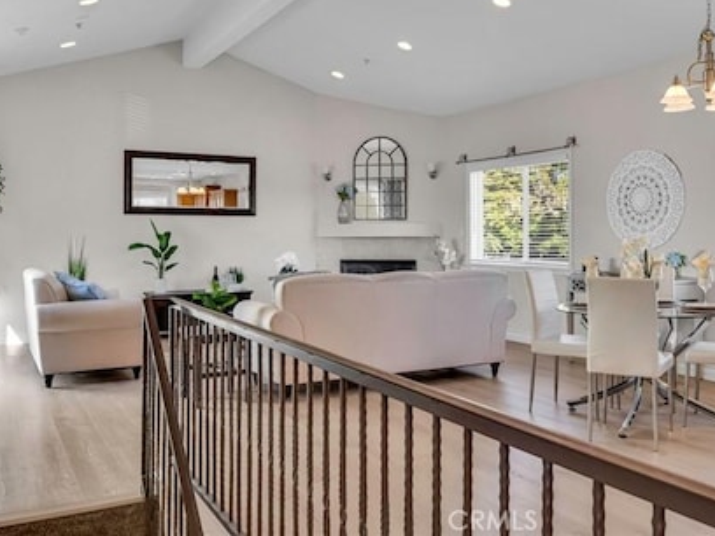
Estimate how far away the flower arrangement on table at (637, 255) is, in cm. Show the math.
Edges: (637, 237), (637, 279)
Actual size ≈ 28.6 cm
Size in the image = 279 − 237 = 42 px
Focal length ≈ 710 px
Depth = focal length × actual size ÷ size in the image = 710 × 28.6 ÷ 42 = 483.5 cm
